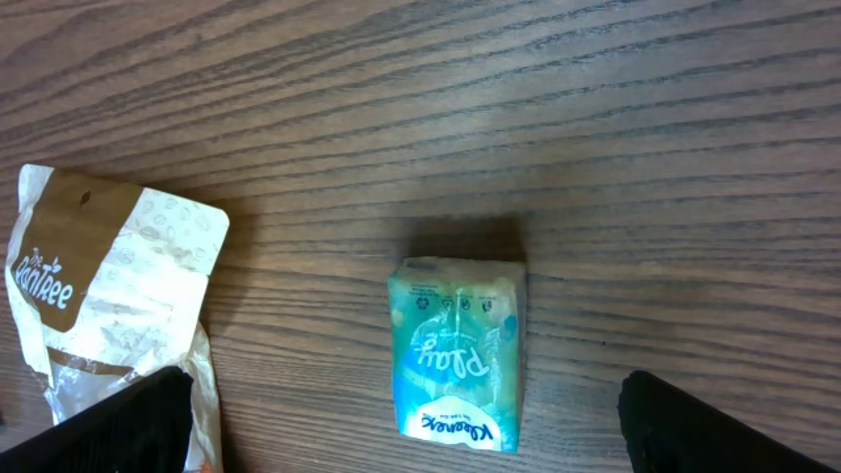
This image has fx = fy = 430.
The left-right offset of the packet @ (x=456, y=297) with respect to the end effector is 13 mm to the right.
